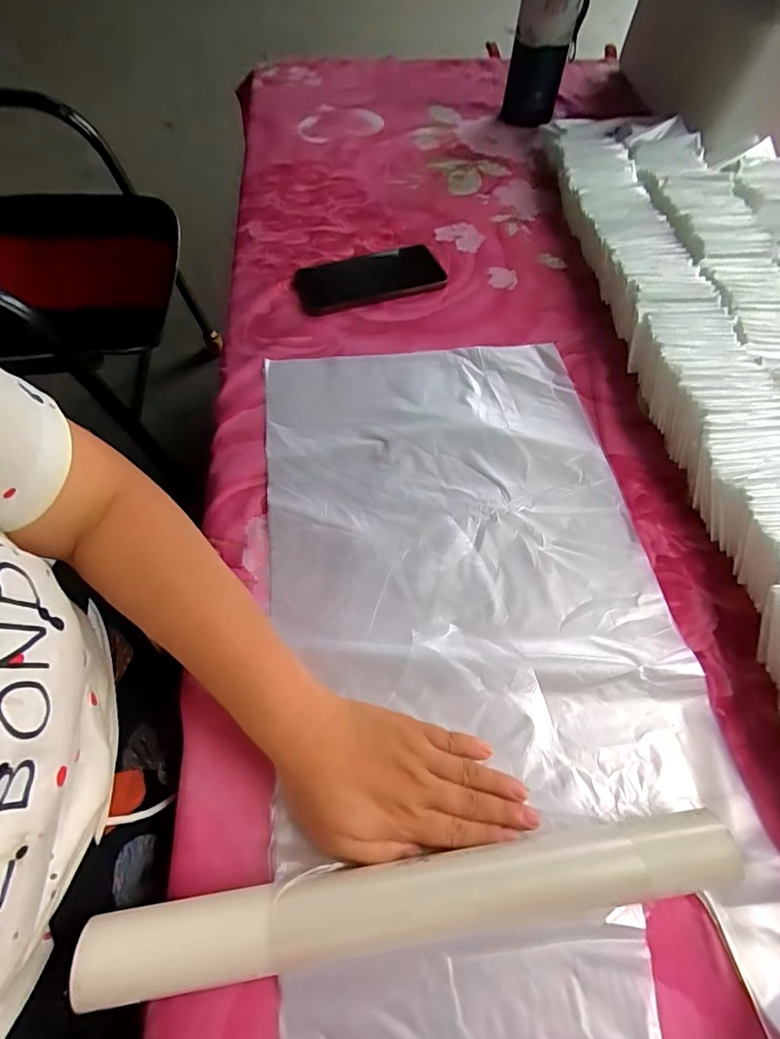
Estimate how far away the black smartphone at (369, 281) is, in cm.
57.8
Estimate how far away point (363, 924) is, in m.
0.264
